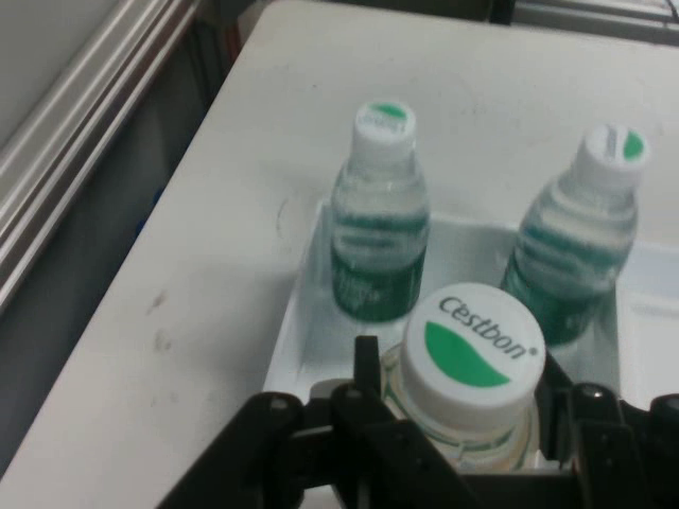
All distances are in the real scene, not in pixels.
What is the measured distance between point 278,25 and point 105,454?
48.0 cm

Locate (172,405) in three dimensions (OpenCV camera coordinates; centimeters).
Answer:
(-11.3, 10.2, 43.4)

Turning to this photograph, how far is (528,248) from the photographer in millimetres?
370

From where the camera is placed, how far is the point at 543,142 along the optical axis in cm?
58.2

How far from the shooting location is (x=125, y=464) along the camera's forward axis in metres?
0.41

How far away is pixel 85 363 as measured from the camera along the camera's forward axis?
456 millimetres

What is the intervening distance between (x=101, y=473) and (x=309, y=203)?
0.26 meters

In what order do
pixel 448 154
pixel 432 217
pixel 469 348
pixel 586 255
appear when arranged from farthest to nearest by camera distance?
pixel 448 154
pixel 432 217
pixel 586 255
pixel 469 348

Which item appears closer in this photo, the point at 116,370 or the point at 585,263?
the point at 585,263

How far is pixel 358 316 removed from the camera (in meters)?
0.41

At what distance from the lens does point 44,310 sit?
0.73m

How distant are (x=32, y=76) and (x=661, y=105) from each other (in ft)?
2.06

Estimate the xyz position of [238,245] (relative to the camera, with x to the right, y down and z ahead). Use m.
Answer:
(-0.082, -0.007, 0.516)

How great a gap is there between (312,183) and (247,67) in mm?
179

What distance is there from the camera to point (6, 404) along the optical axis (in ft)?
2.28

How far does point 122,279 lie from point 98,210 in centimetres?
33.2

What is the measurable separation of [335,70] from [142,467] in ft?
1.38

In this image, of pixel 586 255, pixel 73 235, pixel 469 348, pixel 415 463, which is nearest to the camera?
pixel 415 463

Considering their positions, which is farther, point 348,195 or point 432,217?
point 432,217

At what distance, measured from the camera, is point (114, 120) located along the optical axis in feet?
2.41

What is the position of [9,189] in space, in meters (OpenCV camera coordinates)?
(-0.316, -0.062, 0.618)

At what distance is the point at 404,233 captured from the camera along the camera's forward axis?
1.182 feet

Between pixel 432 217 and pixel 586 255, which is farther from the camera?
pixel 432 217
